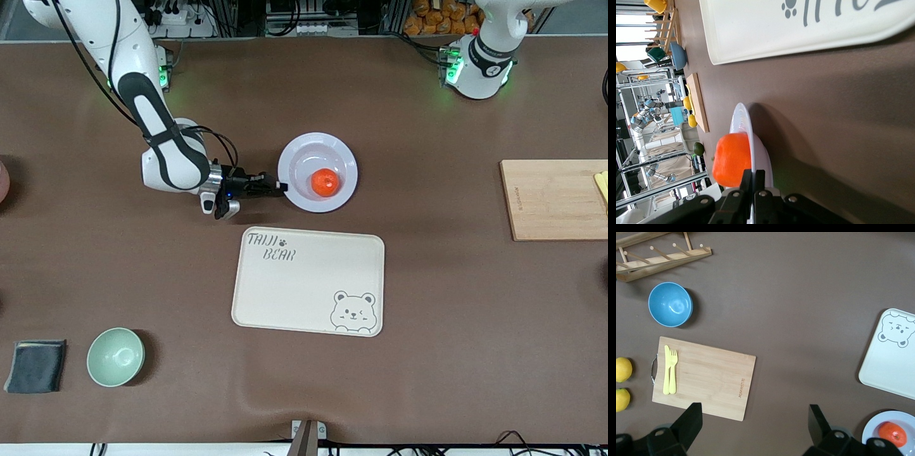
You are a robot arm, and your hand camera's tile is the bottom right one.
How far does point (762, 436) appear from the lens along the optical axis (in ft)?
2.15

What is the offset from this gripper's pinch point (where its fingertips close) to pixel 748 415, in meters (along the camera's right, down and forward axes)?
(-0.054, 0.185, 0.480)

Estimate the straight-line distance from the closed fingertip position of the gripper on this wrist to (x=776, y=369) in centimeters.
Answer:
46.0

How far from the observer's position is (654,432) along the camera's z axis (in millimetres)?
104

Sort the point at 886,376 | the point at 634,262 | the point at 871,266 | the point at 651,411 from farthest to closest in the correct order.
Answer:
the point at 651,411 > the point at 886,376 > the point at 871,266 > the point at 634,262

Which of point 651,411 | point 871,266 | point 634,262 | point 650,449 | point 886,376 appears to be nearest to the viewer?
point 650,449

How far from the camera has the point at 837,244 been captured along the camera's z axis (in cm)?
56.6

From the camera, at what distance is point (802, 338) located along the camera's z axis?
60.7 cm

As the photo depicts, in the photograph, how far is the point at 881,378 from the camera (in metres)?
0.61

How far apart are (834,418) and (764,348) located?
35.4cm

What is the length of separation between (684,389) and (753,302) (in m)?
0.39

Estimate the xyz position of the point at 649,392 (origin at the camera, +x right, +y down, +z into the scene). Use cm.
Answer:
(-42.1, 16.7, 64.5)

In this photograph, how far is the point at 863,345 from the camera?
60.5 cm

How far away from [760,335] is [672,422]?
17.95 inches

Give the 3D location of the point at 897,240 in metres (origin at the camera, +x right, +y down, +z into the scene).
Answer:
(0.406, -0.328, 0.560)

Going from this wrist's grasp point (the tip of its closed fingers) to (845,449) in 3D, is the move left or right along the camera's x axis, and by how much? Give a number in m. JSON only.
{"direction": "right", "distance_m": 0.052}

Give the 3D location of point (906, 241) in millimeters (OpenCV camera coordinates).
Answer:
(431, -324, 560)

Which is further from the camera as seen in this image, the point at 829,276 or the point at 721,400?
the point at 721,400

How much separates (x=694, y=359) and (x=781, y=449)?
0.45 meters

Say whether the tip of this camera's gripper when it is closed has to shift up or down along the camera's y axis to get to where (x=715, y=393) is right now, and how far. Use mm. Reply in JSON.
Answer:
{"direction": "down", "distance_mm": 103}

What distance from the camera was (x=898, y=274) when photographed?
0.57 meters

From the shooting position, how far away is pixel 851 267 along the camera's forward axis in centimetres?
57.4

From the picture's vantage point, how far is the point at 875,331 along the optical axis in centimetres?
59.5

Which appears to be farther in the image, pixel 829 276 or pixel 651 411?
pixel 651 411

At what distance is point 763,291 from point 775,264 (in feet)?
0.32

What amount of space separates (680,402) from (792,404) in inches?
15.49

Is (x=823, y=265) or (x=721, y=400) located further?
(x=721, y=400)
